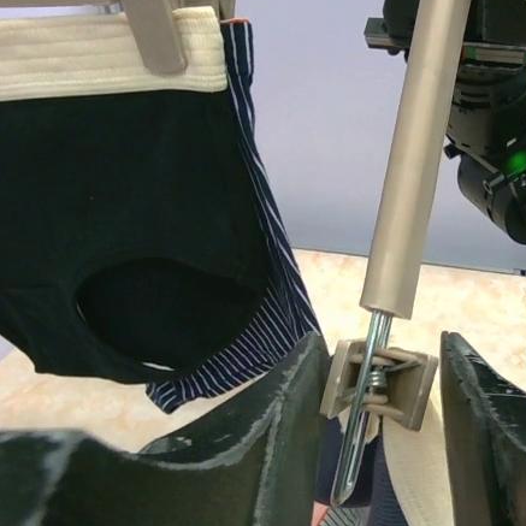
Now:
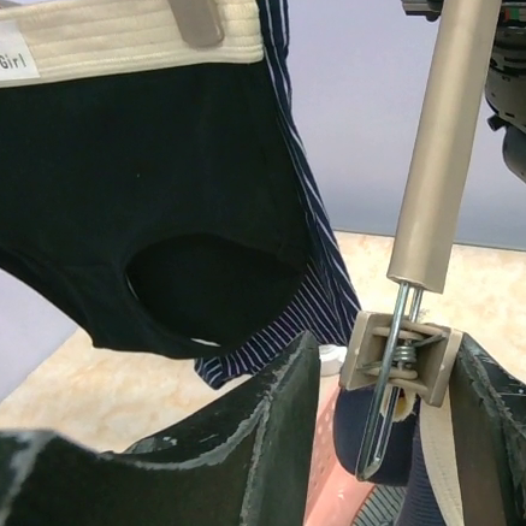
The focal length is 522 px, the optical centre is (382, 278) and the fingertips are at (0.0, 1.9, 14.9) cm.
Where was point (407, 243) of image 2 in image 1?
[379, 273]
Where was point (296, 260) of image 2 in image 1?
[256, 284]
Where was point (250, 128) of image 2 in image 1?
[213, 155]
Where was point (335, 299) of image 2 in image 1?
[295, 322]
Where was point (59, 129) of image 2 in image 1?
[7, 149]
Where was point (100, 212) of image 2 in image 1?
[49, 234]
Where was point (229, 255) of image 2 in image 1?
[186, 279]
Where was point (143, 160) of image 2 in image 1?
[98, 183]
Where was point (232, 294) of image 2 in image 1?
[188, 317]
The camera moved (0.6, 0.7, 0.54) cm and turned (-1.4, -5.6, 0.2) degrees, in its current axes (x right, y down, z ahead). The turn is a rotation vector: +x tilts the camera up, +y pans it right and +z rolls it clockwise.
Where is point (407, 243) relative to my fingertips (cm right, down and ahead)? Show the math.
Match in image 1: (379, 273)
Lens distortion: small
Corrected for the turn = (379, 273) rotated by (1.4, 5.6, -0.2) degrees = (430, 260)
Disparity in x = 430 - 407 = 23 px
Pixels from centre = 430 - 382 = 48 px
Depth = (focal length · move right - pixels from centre · move ahead) / disparity = (522 · 0.6 - 48 · 0.54) / 23 = (313.2 - 25.92) / 23 = 287.28 / 23 = 12.5 cm
Right of the camera = (x - centre x) · depth / focal length = (407 - 382) · 12.5 / 522 = 0.6 cm
Down from the camera = (y - centre y) · depth / focal length = (243 - 278) · 12.5 / 522 = -0.8 cm
Offset = (right, down, depth) - fingertips = (0.6, -0.8, 12.5) - (0.0, 1.9, 14.9) = (0.6, -2.7, -2.4) cm
Between the fingers? no
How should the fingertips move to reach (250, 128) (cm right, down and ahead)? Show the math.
Match in image 1: (213, 155)
Lens distortion: small, but there's too little parallax to triangulate reliably
Depth ≈ 26.0 cm
Right of the camera = (x - centre x) · depth / focal length = (250 - 382) · 26.0 / 522 = -6.6 cm
Down from the camera = (y - centre y) · depth / focal length = (128 - 278) · 26.0 / 522 = -7.5 cm
Offset = (right, down, depth) - fingertips = (-6.6, -7.5, 26.0) - (0.0, 1.9, 14.9) = (-6.6, -9.4, 11.1) cm
Between the fingers? no
